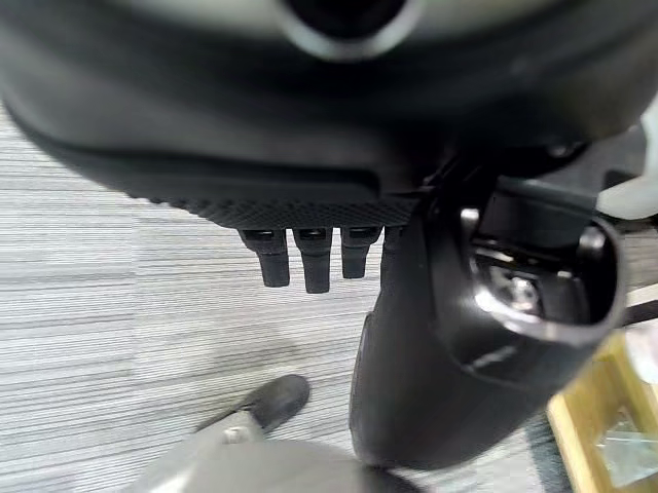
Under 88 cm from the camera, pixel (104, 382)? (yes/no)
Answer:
Yes.
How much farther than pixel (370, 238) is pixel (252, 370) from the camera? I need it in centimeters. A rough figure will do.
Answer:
42 cm.
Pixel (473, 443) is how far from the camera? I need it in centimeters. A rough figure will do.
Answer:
7 cm.
